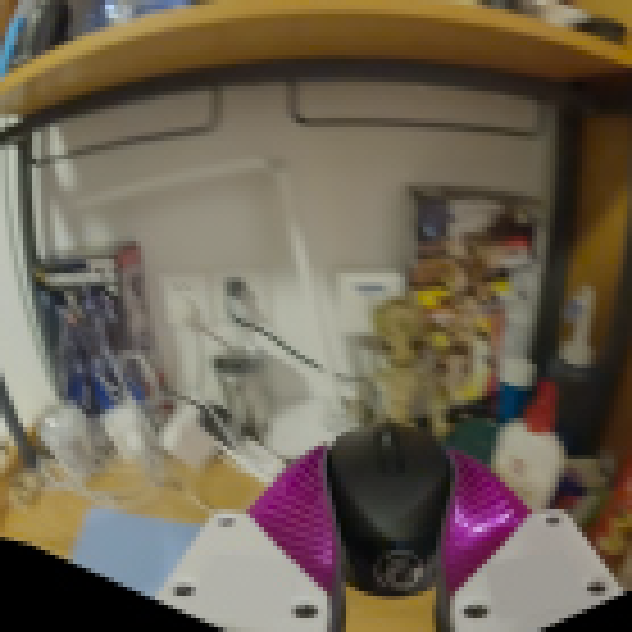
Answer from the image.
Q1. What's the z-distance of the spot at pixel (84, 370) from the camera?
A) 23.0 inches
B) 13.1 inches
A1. A

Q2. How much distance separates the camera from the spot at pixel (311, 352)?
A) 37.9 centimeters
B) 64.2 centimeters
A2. B

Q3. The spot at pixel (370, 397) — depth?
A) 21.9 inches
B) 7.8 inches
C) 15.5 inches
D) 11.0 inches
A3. A

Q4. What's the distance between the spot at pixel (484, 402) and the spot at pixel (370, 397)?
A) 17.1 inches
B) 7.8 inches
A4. B

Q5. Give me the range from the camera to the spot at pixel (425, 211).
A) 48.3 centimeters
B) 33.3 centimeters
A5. A

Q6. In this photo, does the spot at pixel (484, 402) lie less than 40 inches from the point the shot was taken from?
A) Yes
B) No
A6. A

